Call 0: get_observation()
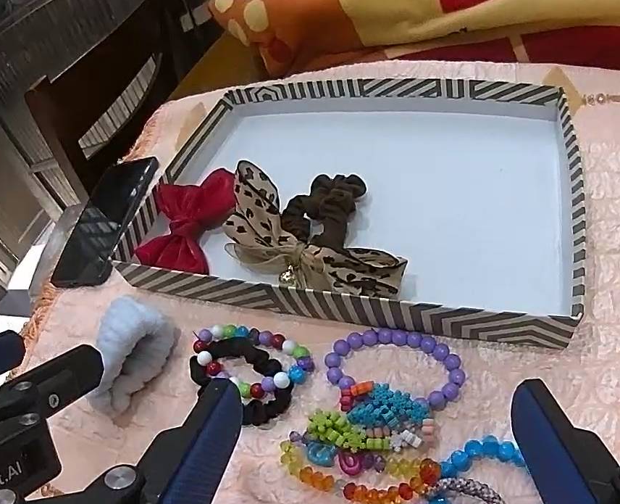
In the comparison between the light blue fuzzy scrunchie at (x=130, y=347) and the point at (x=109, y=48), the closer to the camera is the light blue fuzzy scrunchie at (x=130, y=347).
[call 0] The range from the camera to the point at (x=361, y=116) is 40.2 cm.
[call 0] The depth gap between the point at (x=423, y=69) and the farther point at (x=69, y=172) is 13.8 cm.
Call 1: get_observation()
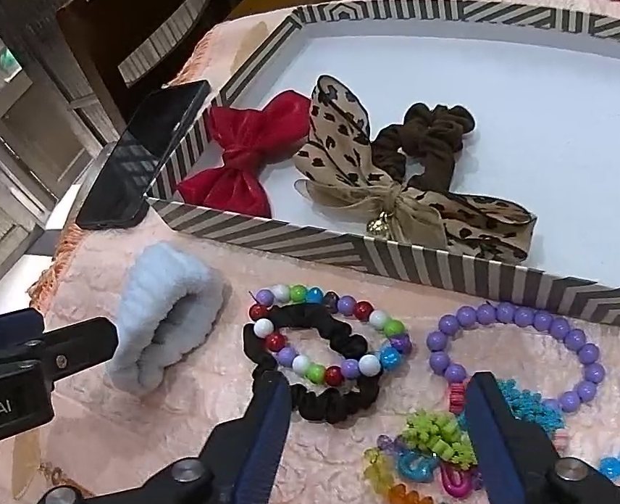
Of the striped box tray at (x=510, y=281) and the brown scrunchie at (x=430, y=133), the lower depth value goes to the striped box tray.
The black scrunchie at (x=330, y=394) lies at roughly 18.8 cm from the camera.
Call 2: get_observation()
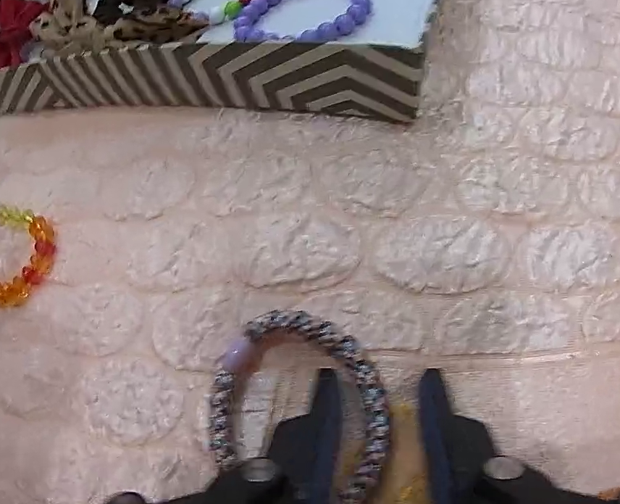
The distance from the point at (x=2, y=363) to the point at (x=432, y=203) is 17.8 cm.
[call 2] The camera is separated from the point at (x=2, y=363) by 14.7 cm.
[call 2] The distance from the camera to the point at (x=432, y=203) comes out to 14.5 cm.
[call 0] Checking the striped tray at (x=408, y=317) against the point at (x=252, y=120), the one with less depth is the striped tray at (x=408, y=317).
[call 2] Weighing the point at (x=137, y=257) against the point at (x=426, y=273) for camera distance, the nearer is the point at (x=426, y=273).
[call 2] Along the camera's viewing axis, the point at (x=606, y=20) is 17.8 cm out.
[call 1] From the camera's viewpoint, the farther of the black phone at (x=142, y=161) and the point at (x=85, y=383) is the black phone at (x=142, y=161).
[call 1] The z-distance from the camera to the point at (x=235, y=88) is 31.5 cm.
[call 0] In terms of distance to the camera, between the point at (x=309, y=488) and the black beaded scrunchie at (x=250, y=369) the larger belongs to the black beaded scrunchie at (x=250, y=369).
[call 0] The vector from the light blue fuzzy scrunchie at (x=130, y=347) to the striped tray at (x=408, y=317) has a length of 17.5 cm.
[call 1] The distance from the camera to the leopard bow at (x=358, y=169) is 22.9 cm.
